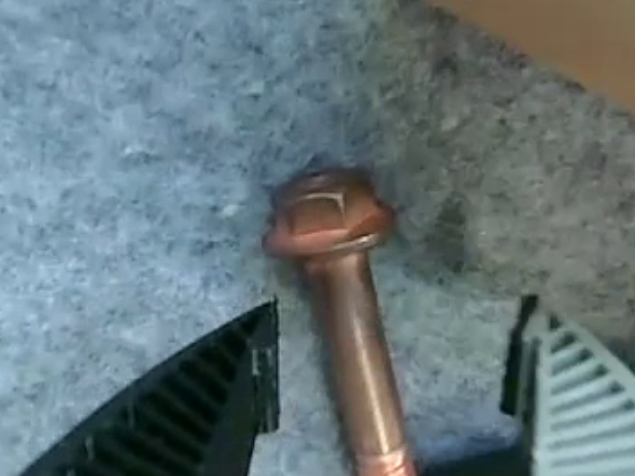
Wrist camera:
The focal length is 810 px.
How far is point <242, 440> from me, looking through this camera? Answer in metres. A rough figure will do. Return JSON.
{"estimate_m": 0.11}
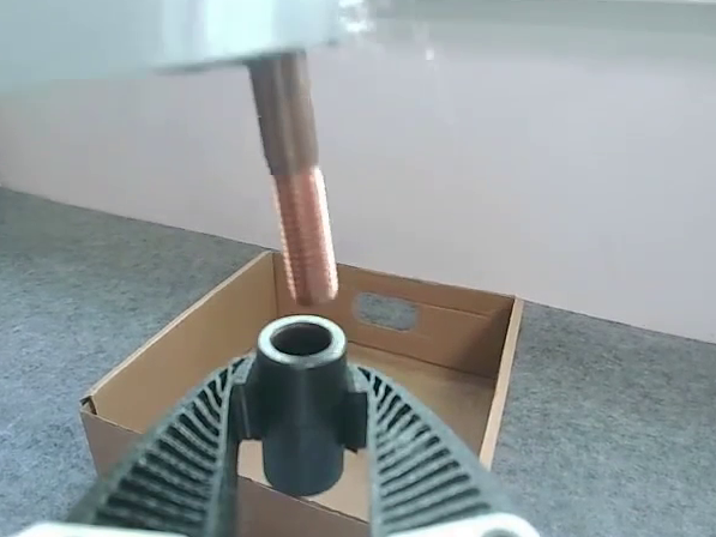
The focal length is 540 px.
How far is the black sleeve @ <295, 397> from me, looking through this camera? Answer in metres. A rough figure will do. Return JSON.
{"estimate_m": 0.11}
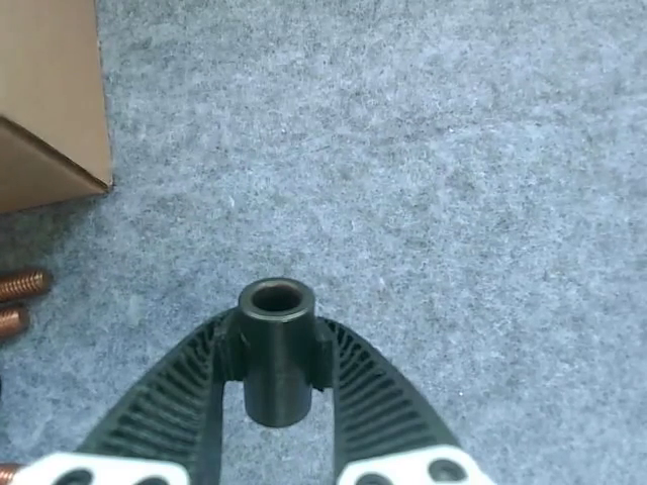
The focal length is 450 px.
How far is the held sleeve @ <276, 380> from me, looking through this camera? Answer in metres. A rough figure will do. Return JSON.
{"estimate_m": 0.11}
